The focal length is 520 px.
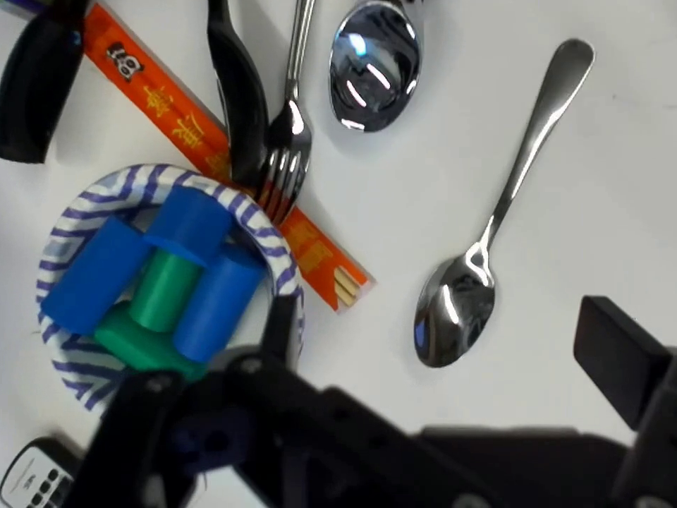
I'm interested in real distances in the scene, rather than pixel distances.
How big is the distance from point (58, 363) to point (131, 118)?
0.473 feet

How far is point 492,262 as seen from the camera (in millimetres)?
278

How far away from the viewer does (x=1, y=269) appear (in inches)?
13.09

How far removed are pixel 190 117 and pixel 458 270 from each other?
0.174 metres

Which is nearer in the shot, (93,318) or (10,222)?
(93,318)

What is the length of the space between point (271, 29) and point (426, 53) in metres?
0.086

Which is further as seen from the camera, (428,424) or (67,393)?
(67,393)

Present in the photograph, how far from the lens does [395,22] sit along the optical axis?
0.789 ft

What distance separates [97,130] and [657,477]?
0.321 metres

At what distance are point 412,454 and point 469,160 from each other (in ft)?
0.714

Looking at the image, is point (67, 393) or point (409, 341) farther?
point (67, 393)

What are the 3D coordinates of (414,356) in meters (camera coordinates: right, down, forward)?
(0.043, 0.058, 0.291)

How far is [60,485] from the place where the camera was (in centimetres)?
30.9

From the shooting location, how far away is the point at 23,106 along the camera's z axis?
0.947 feet

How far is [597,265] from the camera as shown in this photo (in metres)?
0.268

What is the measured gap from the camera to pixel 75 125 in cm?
31.2

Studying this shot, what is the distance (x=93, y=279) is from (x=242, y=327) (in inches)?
3.38

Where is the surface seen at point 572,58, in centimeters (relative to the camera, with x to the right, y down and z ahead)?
(11.7, -9.7, 25.9)

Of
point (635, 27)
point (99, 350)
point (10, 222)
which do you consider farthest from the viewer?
point (10, 222)

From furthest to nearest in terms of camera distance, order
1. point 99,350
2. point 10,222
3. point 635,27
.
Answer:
point 10,222
point 99,350
point 635,27

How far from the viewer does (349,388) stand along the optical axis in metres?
0.301

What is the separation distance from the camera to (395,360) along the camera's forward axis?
11.56 inches

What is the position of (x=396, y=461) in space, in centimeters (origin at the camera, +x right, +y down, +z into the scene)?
(0.9, 3.2, 7.9)
